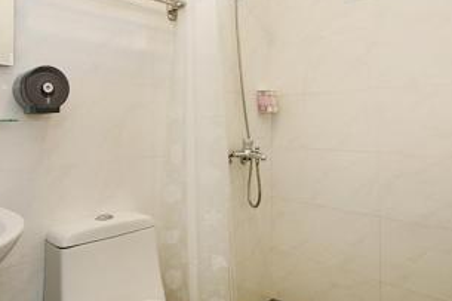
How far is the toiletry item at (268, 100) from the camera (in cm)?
185.4
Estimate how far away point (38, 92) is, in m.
1.12
